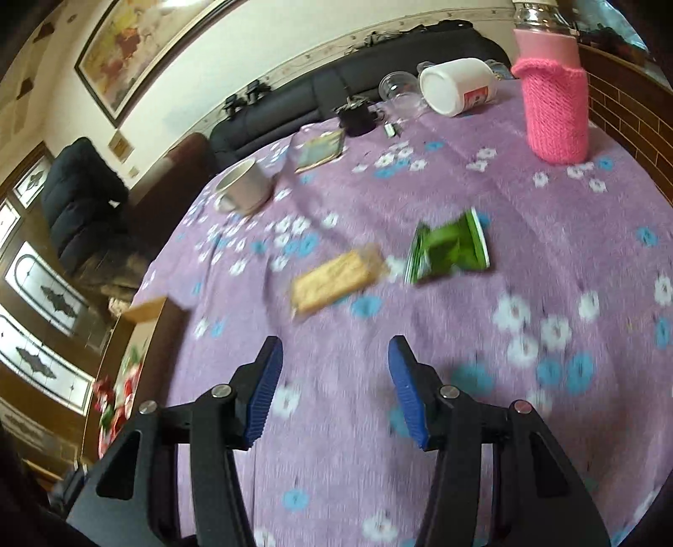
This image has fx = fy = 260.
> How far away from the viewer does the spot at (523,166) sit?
192 mm
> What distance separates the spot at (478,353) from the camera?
133 mm
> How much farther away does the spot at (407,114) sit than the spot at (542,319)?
238 mm
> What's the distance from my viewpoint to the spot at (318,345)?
191 mm
